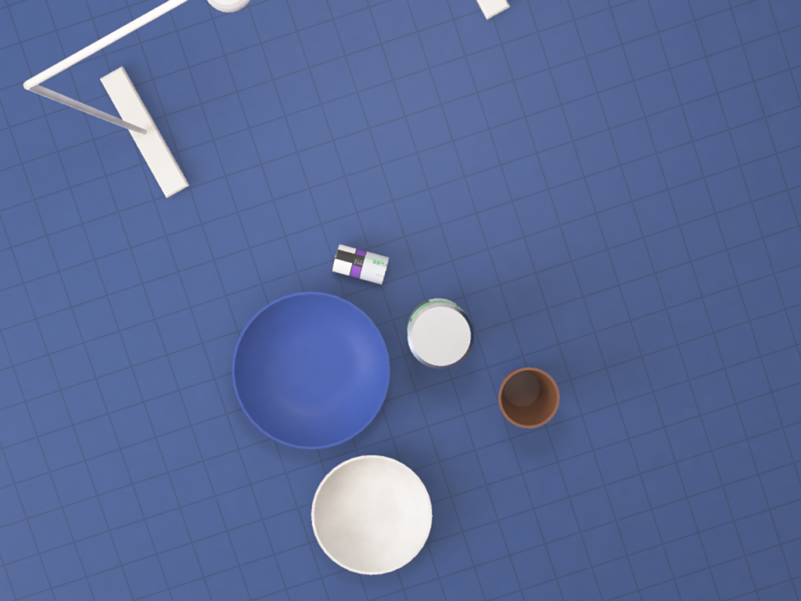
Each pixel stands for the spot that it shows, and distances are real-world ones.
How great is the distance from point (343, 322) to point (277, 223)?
14.3cm

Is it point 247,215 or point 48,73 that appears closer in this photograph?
point 48,73

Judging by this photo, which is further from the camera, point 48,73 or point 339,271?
point 339,271

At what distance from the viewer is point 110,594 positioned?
4.805 feet

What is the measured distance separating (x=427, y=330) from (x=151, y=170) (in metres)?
0.39

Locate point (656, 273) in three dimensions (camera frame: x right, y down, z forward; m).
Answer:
(0.307, -0.032, 1.443)

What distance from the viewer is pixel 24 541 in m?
1.46

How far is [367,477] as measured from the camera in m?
1.45

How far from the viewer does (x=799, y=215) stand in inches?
56.66

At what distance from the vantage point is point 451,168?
1437 millimetres

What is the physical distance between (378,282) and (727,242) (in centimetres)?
42.2

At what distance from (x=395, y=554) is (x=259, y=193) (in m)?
0.46

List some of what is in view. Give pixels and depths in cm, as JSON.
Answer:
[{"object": "cup", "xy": [528, 397], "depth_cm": 144.7}, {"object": "can", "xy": [440, 333], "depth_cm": 133.7}]

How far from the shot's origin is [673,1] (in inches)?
56.13

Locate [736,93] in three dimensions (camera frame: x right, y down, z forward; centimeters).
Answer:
(40.0, -24.6, 143.1)

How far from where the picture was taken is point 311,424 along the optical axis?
1440 mm

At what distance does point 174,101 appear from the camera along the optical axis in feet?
4.70
